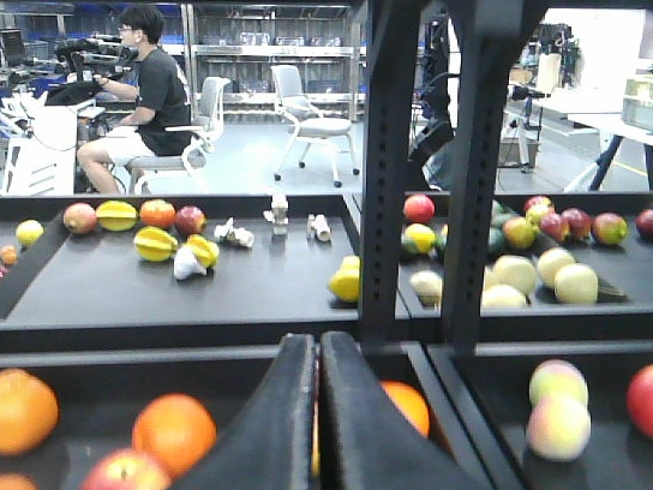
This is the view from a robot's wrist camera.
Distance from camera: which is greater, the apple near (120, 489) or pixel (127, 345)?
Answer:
pixel (127, 345)
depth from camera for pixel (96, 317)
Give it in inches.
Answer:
roughly 44 in
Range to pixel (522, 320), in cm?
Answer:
roughly 101 cm
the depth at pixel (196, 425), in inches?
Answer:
roughly 28 in
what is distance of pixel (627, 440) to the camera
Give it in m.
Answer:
roughly 0.82 m
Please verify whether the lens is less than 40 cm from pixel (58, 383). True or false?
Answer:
false
